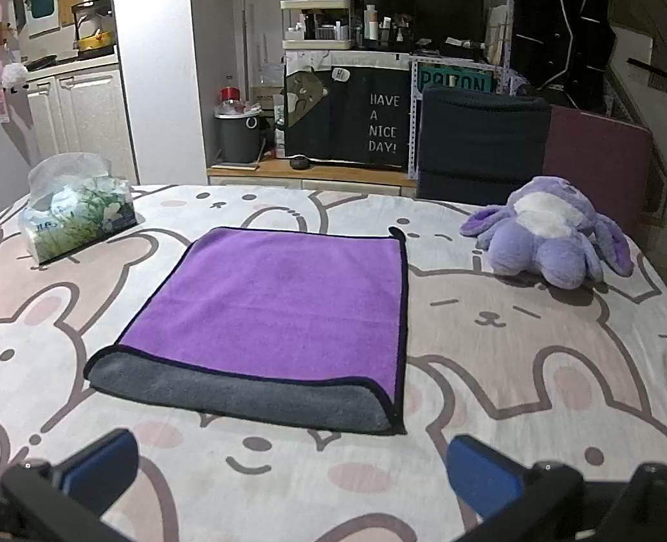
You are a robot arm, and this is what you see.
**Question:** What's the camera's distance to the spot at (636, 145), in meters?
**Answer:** 1.748 m

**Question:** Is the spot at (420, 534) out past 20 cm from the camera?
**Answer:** yes

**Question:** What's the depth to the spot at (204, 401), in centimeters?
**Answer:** 39.7 cm

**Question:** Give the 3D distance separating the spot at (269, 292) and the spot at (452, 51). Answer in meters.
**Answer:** 2.139 m

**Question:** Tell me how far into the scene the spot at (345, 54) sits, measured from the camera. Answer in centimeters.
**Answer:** 211.7 cm

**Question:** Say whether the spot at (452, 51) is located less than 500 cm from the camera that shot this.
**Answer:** yes

